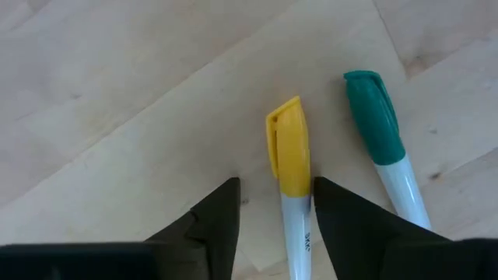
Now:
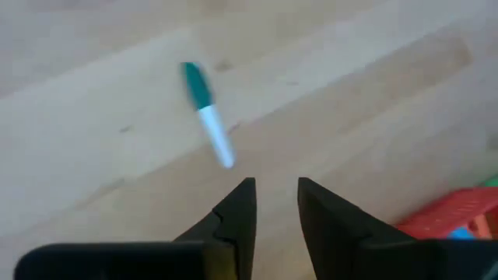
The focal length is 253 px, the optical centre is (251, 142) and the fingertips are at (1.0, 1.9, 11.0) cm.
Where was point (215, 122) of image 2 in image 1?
[408, 176]
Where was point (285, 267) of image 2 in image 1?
out of view
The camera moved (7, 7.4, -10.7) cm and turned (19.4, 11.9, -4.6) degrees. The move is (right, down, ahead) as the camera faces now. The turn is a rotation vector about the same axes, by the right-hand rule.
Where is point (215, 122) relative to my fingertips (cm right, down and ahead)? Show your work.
Same point in image 1: (408, 176)
Lens distortion: small
Without the rotation = (408, 176) rotated by (-19.4, -11.9, 4.6) degrees = (349, 274)
Shift in y = 274 - 122 = 152 px
Pixels from centre = 274 - 142 = 132 px
Depth = (focal length · move down - pixels from centre · move ahead) / shift = (253 · 7.4 - 132 · (-10.7)) / 152 = (1872.2 - (-1412.4)) / 152 = 3284.6 / 152 = 21.6 cm
Right of the camera = (x - centre x) · depth / focal length = (215 - 251) · 21.6 / 253 = -3.1 cm
Down from the camera = (y - centre y) · depth / focal length = (122 - 142) · 21.6 / 253 = -1.7 cm
Offset = (right, down, depth) - fingertips = (-3.1, -1.7, 21.6) - (1.0, 1.9, 11.0) = (-4.1, -3.6, 10.6) cm
Is that point where the fingertips would close? no
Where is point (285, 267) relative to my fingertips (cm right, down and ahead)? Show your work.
Same point in image 1: out of view, so can't triangulate
Estimated depth ≈ 22.7 cm
Right of the camera ≈ 3.2 cm
Down from the camera ≈ 11.4 cm
Offset = (right, down, depth) - fingertips = (3.2, 11.4, 22.7) - (1.0, 1.9, 11.0) = (2.2, 9.5, 11.7) cm
Is that point where the fingertips would close? no
